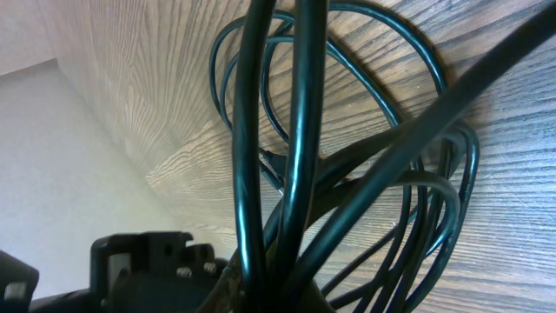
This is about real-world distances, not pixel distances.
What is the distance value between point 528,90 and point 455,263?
0.12 metres

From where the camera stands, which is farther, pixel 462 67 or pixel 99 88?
pixel 99 88

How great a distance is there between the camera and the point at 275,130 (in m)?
0.22

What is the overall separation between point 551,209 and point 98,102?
787 millimetres

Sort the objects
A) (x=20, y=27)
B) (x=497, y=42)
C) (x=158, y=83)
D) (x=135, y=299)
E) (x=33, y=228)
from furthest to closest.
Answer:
(x=33, y=228) → (x=20, y=27) → (x=158, y=83) → (x=135, y=299) → (x=497, y=42)

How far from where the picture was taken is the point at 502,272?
15.7 centimetres

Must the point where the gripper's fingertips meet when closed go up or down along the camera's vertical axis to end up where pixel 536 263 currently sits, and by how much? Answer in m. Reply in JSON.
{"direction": "down", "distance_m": 0.019}

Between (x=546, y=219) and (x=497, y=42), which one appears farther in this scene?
(x=546, y=219)

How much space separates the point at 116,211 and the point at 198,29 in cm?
74.8

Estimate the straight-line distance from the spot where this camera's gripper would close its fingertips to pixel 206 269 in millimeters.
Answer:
80

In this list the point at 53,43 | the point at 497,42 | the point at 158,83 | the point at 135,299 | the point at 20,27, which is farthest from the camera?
the point at 53,43

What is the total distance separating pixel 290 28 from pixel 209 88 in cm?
12.6

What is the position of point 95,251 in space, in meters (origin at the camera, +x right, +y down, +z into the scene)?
(-0.089, 0.048, 0.139)

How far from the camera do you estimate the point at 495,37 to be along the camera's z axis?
102 millimetres

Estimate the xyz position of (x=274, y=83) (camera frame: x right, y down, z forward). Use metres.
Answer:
(0.000, -0.051, 0.198)

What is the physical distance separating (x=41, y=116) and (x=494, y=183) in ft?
3.19

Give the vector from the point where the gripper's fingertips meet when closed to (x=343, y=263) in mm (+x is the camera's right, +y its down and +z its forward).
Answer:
(67, 72, 181)

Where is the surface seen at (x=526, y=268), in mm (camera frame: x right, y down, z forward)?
(131, 59, 145)

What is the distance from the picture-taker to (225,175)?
36.2 cm

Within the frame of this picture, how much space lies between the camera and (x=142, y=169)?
30.21 inches

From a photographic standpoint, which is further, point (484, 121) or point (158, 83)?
point (158, 83)

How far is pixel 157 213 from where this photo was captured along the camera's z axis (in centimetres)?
85.1

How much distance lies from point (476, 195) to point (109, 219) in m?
0.88

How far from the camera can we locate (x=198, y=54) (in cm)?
24.4

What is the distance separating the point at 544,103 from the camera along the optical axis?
0.10 meters

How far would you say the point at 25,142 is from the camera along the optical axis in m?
0.73

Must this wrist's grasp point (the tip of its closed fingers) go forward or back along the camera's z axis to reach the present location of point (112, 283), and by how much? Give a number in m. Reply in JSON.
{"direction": "forward", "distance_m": 0.041}
